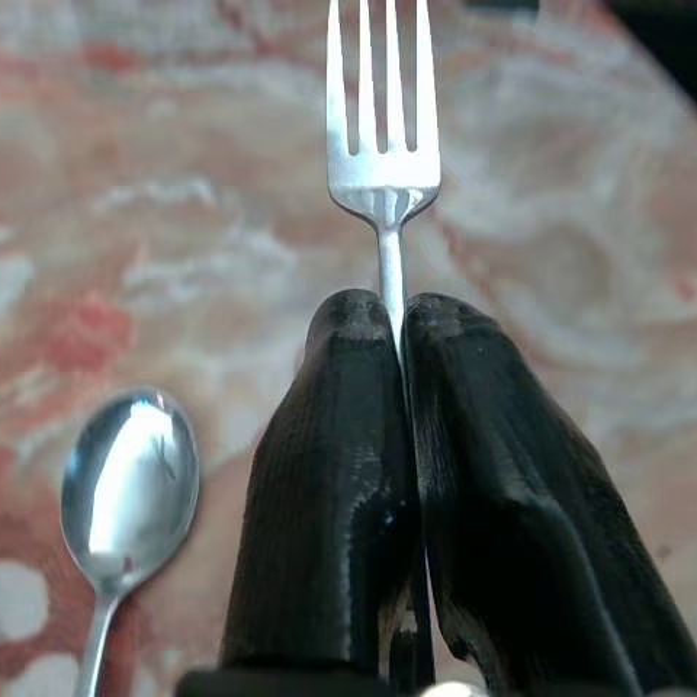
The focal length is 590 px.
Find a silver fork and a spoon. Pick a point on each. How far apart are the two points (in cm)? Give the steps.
Silver fork: at (385, 188), depth ≈ 11.8 cm
Spoon: at (131, 487), depth ≈ 16.4 cm
Difference in the image plane ≈ 9.6 cm
Depth difference = 16.4 - 11.8 = 4.6 cm
Distance = √(difference in the image plane² + depth difference²) = √(9.6² + 4.6²) = 10.6 cm
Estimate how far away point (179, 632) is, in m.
0.16
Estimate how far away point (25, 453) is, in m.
0.20
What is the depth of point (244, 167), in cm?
32.5
